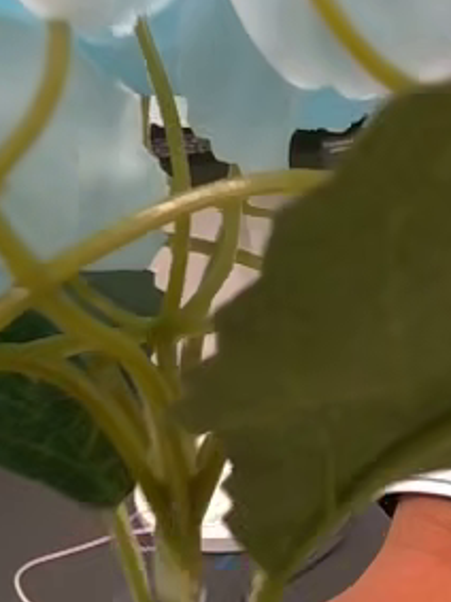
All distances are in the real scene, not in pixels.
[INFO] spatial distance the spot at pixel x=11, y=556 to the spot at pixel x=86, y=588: 0.28 m
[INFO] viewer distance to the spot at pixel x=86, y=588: 1.89 m
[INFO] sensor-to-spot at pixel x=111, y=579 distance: 1.90 m
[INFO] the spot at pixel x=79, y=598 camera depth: 1.85 m
